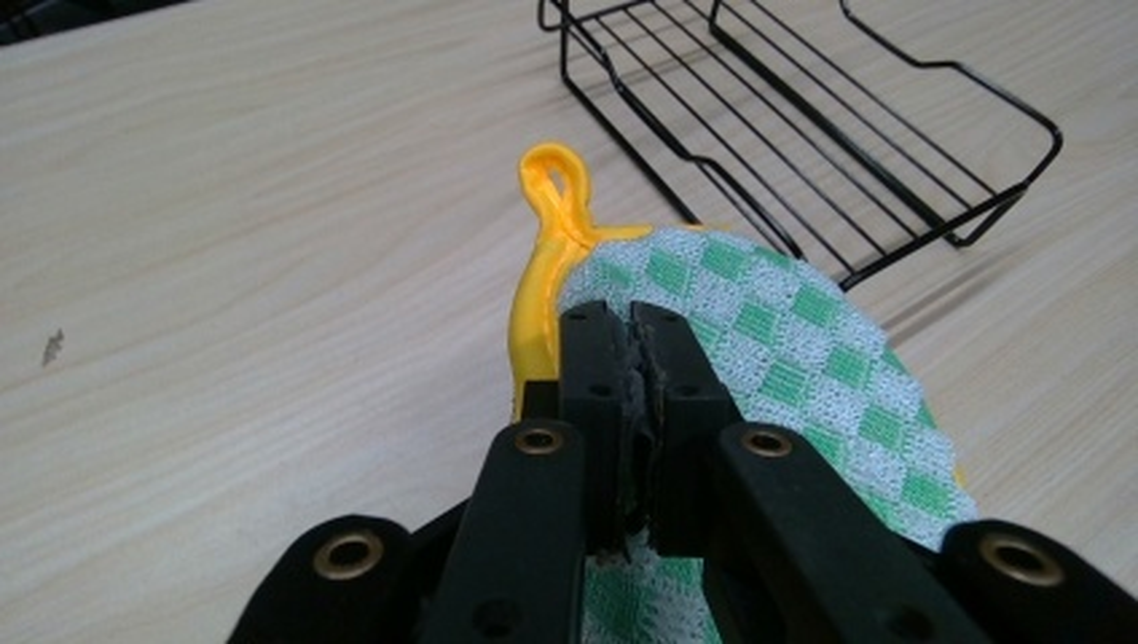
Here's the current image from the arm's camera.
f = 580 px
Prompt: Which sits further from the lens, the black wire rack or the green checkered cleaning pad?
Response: black wire rack

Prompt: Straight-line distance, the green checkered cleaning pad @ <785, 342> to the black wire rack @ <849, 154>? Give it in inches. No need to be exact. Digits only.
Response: 8

